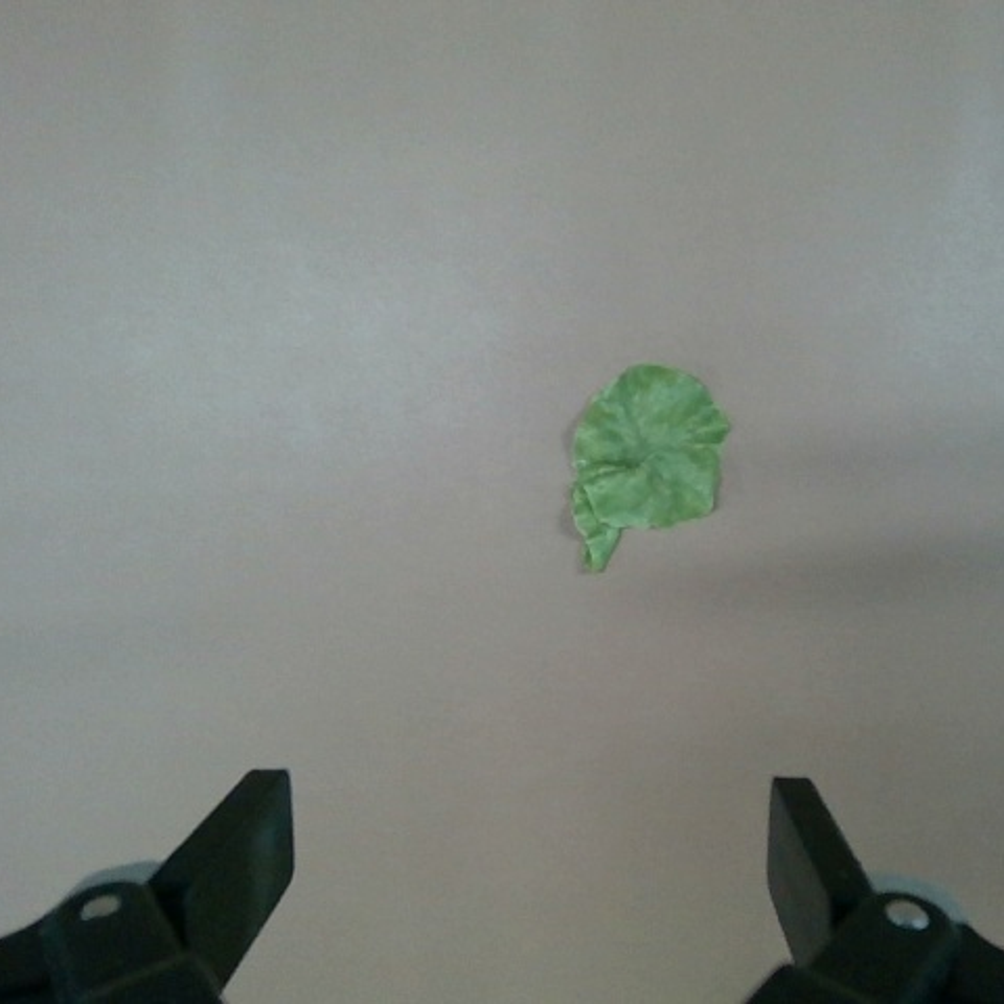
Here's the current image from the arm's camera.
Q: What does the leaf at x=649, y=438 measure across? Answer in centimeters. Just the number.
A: 10.0
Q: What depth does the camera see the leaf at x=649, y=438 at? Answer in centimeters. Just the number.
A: 56.2
